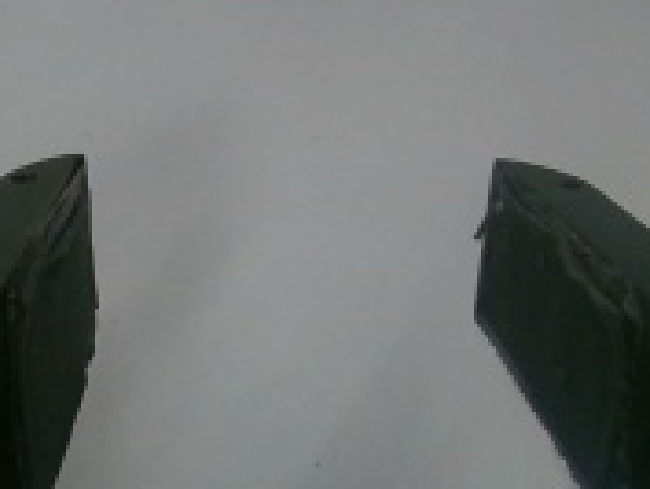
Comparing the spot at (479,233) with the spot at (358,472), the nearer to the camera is the spot at (358,472).
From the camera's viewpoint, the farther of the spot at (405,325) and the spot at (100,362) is the spot at (405,325).
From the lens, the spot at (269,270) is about 16.2 centimeters away.
